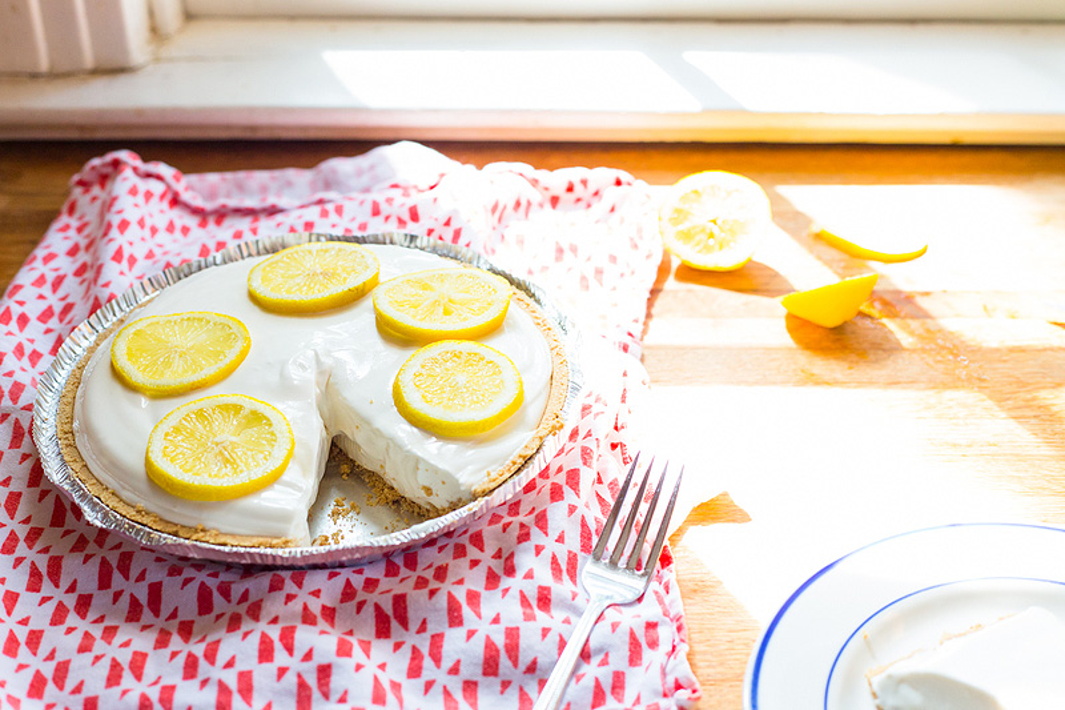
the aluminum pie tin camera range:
565mm.
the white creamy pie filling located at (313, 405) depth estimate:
568mm.
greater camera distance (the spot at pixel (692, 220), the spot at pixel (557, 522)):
The spot at pixel (692, 220).
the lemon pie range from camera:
571mm.
